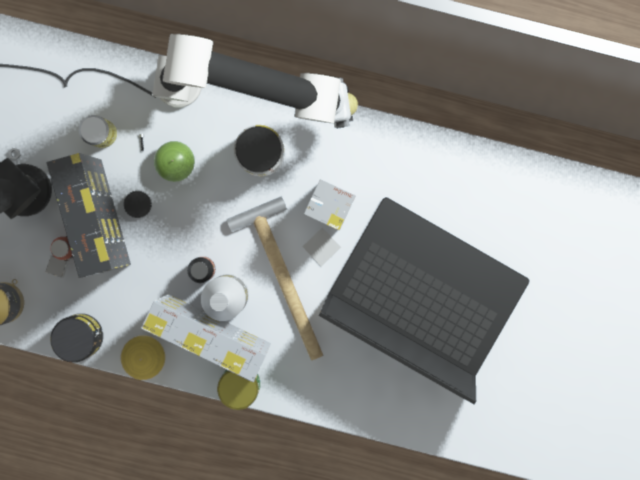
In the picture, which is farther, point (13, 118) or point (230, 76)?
point (13, 118)

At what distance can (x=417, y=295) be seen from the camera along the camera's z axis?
317.8 cm

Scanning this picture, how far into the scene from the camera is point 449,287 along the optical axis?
10.426 ft

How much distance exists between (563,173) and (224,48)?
3.881 feet

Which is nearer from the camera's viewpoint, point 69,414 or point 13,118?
point 13,118

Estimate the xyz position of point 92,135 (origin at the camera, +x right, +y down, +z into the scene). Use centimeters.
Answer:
(-40.0, -18.4, 305.4)

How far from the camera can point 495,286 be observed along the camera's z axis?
3179mm

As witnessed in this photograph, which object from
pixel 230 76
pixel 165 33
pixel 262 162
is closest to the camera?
pixel 230 76

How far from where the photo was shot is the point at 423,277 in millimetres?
3179

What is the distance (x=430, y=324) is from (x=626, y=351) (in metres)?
0.36

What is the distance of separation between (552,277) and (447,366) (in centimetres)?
26.1

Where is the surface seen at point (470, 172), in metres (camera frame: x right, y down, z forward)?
(0.276, -0.124, 3.189)

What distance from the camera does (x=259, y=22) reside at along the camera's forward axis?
3.65 meters

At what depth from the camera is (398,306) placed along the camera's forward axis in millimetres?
3178

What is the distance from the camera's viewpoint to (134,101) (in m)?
3.19

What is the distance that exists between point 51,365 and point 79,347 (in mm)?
1068

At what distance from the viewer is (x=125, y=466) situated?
4114 mm

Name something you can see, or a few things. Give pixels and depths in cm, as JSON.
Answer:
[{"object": "bottle", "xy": [61, 248], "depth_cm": 307.8}]
